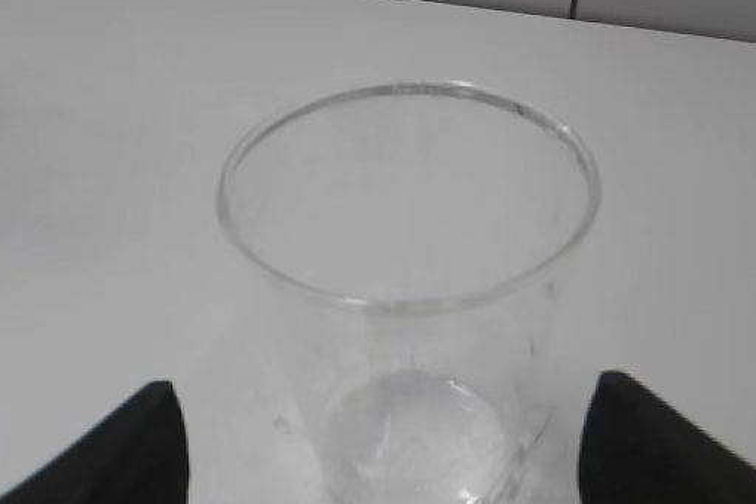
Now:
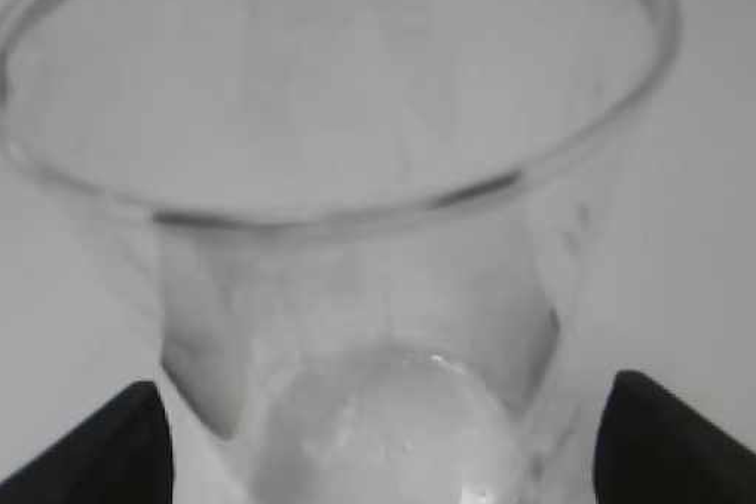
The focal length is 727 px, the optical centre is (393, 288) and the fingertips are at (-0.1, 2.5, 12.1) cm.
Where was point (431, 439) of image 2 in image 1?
[445, 437]
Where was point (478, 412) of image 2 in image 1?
[478, 419]
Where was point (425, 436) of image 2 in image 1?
[440, 435]
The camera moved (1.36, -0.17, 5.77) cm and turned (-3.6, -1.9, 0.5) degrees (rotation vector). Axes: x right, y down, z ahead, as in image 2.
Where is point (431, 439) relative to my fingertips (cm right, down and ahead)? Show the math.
In image 1: (445, 437)
Lens distortion: small
With the camera's turn undone = (445, 437) rotated by (3.6, 1.9, -0.5) degrees = (470, 390)
Shift in y = 390 − 439 = -49 px
Pixels from centre = 390 − 288 = 102 px
Depth = (focal length × move down − pixels from centre × move ahead) / shift = (727 × (-0.17) − 102 × 5.77) / (-49) = (-123.59 − 588.54) / (-49) = -712.13 / (-49) = 14.5 cm
Right of the camera = (x − centre x) × depth / focal length = (431 − 393) × 14.5 / 727 = 0.8 cm
Down from the camera = (y − centre y) × depth / focal length = (439 − 288) × 14.5 / 727 = 3.0 cm
From the fingertips = (right, down, depth) − fingertips = (0.8, 3.0, 14.5) − (-0.1, 2.5, 12.1) = (0.9, 0.5, 2.4) cm
Would the fingertips close on that exact spot? no
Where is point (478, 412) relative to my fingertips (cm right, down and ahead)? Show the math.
In image 1: (478, 419)
Lens distortion: small
With the camera's turn undone = (478, 419) rotated by (3.6, 1.9, -0.5) degrees = (503, 372)
Shift in y = 372 − 412 = -40 px
Pixels from centre = 372 − 288 = 84 px
Depth = (focal length × move down − pixels from centre × move ahead) / shift = (727 × (-0.17) − 84 × 5.77) / (-40) = (-123.59 − 484.68) / (-40) = -608.27 / (-40) = 15.2 cm
Right of the camera = (x − centre x) × depth / focal length = (478 − 393) × 15.2 / 727 = 1.8 cm
Down from the camera = (y − centre y) × depth / focal length = (412 − 288) × 15.2 / 727 = 2.6 cm
From the fingertips = (right, down, depth) − fingertips = (1.8, 2.6, 15.2) − (-0.1, 2.5, 12.1) = (1.9, 0.1, 3.1) cm
Would the fingertips close on that exact spot? no
